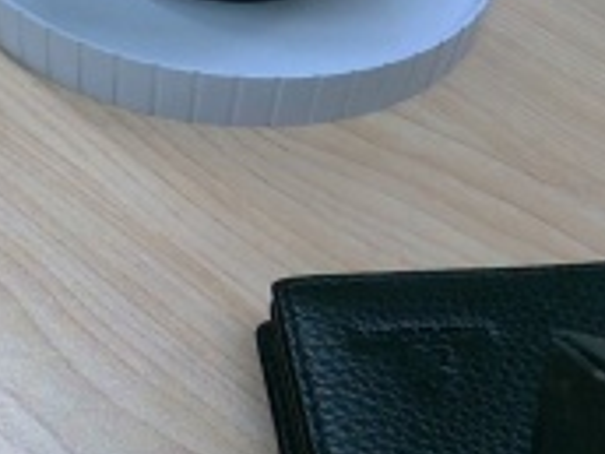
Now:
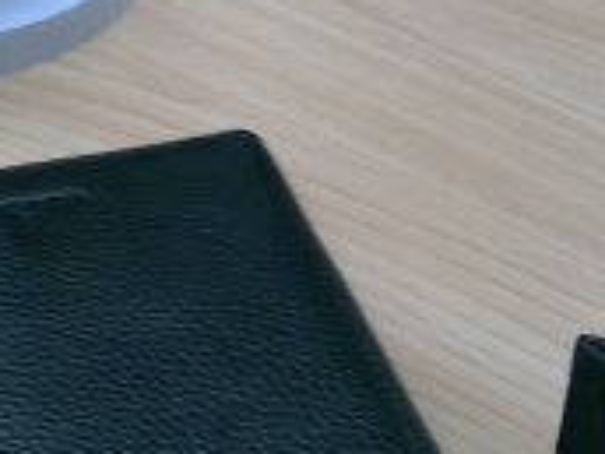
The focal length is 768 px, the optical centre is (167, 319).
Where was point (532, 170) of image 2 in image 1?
out of view
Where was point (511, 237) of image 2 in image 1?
out of view
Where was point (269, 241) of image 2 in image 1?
out of view
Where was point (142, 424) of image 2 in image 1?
out of view
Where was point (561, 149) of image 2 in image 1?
out of view
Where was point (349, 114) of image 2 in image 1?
out of view
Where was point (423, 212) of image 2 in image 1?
out of view
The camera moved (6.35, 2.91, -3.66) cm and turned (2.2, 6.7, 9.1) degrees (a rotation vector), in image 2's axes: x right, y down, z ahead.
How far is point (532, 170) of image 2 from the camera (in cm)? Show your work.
Match in image 1: out of view, so can't triangulate
Depth by eye ≈ 23.0 cm
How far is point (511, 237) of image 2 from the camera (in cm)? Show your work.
Match in image 1: out of view, so can't triangulate
Depth by eye ≈ 21.1 cm
